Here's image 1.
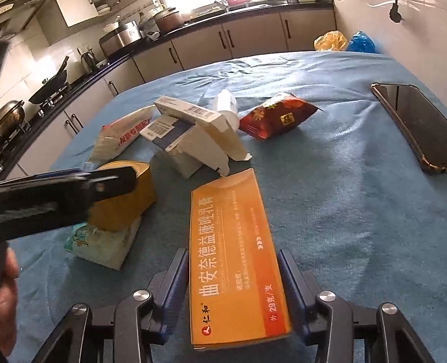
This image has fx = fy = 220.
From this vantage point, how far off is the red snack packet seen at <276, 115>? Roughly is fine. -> 187 mm
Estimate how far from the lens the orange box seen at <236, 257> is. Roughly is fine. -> 105 mm
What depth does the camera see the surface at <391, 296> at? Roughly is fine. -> 82 mm
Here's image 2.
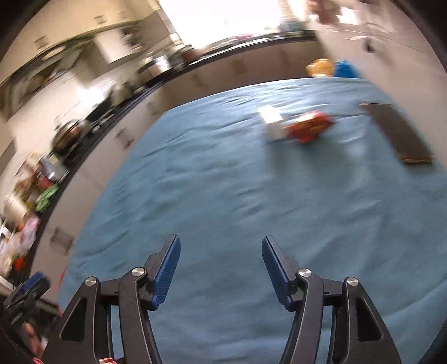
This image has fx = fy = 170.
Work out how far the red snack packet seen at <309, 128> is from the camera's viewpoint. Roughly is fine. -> 192 mm
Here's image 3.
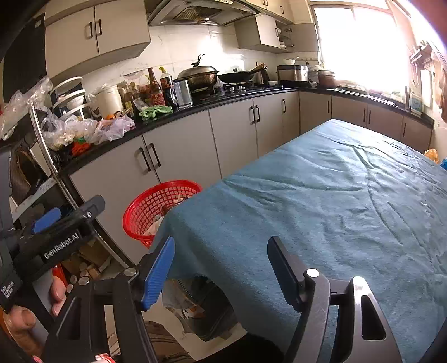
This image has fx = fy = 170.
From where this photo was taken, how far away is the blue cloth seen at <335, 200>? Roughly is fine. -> 209 mm
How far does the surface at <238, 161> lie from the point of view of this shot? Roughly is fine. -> 1179 mm
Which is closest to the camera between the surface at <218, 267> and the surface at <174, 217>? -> the surface at <218, 267>
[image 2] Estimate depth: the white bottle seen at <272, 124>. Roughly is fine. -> 216 mm
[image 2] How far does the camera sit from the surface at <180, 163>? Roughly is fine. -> 291 mm
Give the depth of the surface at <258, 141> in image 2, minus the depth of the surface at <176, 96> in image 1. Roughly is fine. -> -114 mm
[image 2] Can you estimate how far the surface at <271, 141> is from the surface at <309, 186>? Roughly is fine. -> 99 mm
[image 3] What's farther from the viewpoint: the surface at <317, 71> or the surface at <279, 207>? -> the surface at <317, 71>
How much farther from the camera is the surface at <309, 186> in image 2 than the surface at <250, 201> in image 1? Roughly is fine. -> 38 mm
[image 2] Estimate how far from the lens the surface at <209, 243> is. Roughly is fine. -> 175 mm
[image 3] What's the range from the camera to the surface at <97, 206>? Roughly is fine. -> 143 mm
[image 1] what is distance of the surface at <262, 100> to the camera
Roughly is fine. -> 259 mm
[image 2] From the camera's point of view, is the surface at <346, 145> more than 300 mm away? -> no
